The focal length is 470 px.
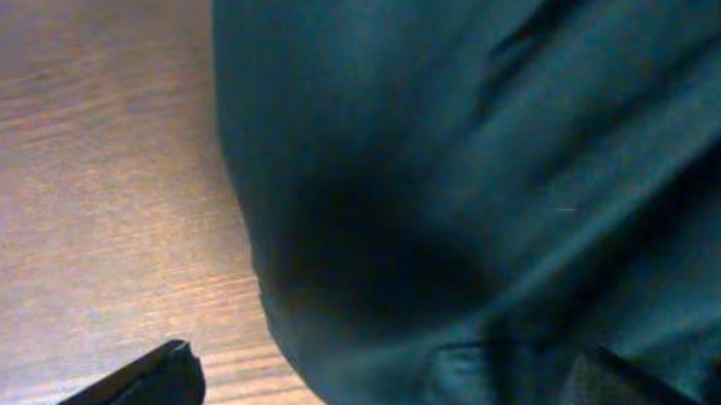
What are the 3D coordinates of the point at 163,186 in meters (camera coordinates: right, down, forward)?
(-0.106, -0.009, 0.256)

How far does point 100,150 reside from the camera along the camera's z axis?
0.846 ft

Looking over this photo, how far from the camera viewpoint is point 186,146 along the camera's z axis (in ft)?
0.83

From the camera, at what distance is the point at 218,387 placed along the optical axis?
0.850ft

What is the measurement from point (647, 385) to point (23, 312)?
30.3 centimetres

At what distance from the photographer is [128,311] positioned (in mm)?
260

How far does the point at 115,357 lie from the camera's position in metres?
0.26

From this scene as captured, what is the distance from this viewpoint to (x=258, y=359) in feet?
0.84

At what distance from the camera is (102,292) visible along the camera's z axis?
0.857ft

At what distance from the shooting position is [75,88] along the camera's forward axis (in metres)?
0.26

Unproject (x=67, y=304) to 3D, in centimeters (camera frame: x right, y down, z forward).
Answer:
(-16.0, 5.6, 26.3)

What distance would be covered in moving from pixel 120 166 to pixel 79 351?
0.10 meters

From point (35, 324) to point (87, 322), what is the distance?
3.0cm

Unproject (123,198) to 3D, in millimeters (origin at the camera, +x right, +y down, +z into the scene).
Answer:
(-128, -2, 258)

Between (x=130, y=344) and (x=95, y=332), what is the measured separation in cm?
2.1

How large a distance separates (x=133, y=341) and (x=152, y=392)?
20.8cm

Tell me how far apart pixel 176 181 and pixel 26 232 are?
89 millimetres

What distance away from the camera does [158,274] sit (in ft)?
0.85
